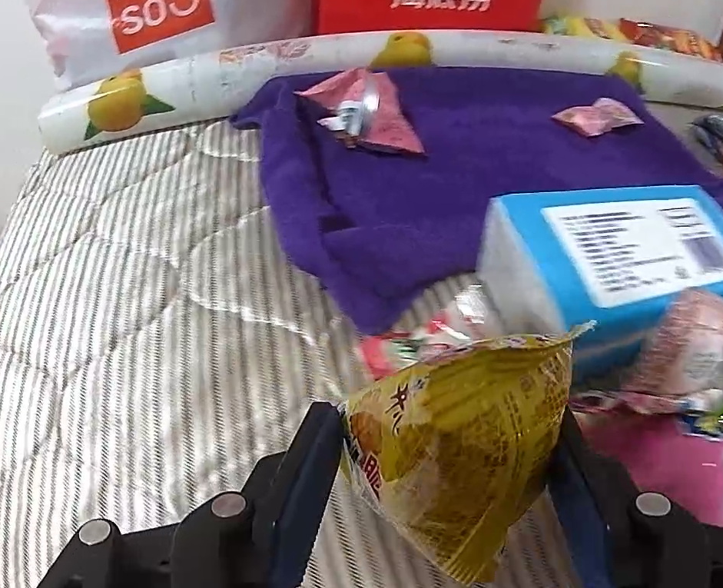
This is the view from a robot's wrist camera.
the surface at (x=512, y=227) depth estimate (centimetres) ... 22
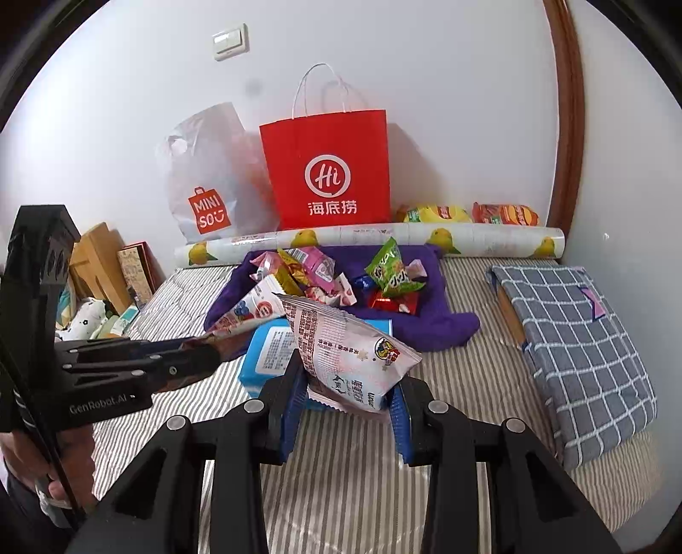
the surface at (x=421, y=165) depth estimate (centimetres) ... 53
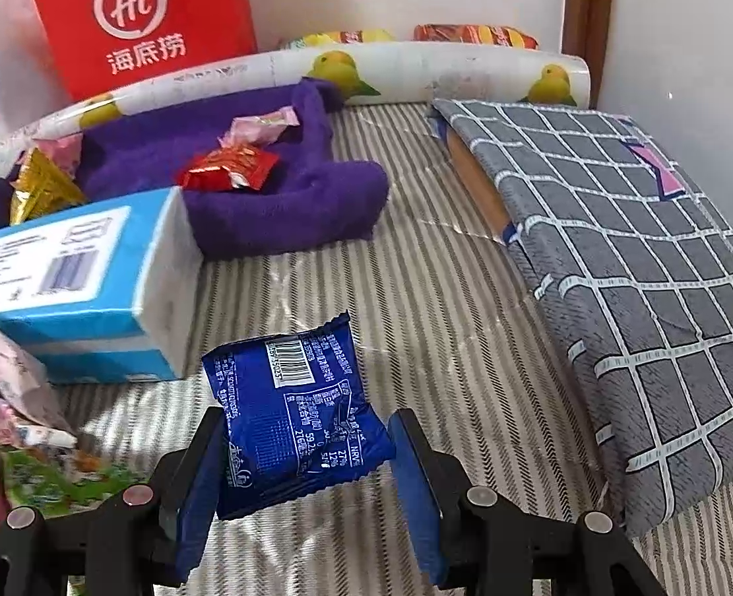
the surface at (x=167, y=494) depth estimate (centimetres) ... 7
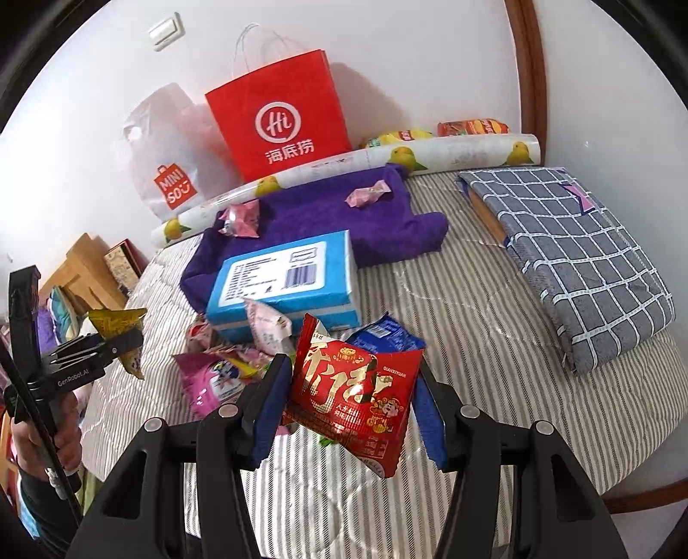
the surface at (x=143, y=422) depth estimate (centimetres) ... 23
